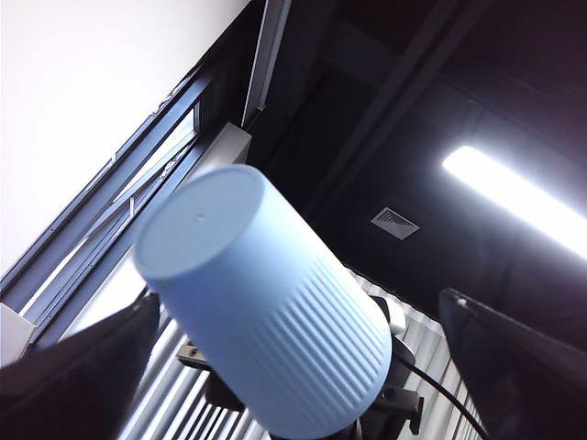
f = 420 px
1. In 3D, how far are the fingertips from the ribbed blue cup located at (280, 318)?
0.8 cm.
